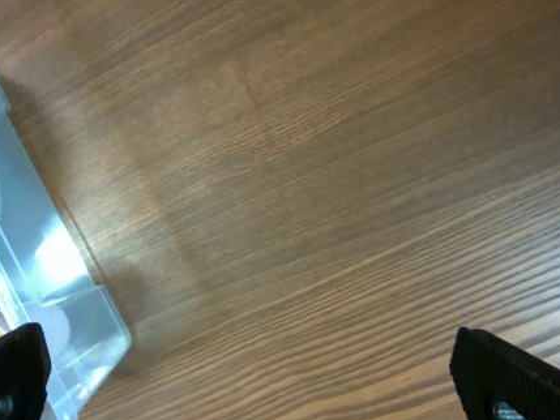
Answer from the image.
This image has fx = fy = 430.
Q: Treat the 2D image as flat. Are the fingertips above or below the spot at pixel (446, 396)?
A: above
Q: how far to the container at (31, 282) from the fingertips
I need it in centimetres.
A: 29.8
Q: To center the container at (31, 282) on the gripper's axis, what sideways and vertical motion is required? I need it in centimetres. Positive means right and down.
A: [-18.1, 13.1]
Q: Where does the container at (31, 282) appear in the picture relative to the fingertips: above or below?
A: above
